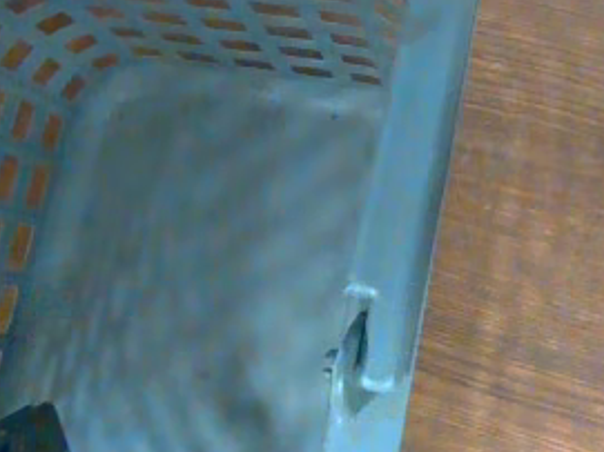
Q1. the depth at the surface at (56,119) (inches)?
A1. about 17.7 in

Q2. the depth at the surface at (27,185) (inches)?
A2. about 17.3 in

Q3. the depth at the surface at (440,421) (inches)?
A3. about 16.4 in

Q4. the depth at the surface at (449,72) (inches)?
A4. about 5.7 in

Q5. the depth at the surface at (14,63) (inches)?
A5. about 16.3 in

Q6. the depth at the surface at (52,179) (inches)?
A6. about 17.8 in

